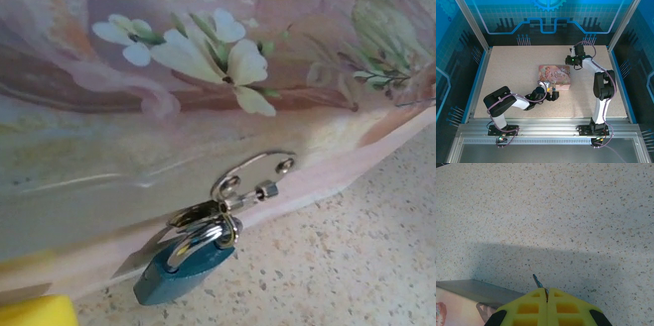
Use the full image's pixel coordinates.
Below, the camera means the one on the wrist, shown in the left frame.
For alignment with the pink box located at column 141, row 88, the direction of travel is left.
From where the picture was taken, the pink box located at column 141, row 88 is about 2.6 inches away.
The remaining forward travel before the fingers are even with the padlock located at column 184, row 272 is 0.6 inches.
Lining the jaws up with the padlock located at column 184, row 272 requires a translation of 0.9 inches left and 0.1 inches up.
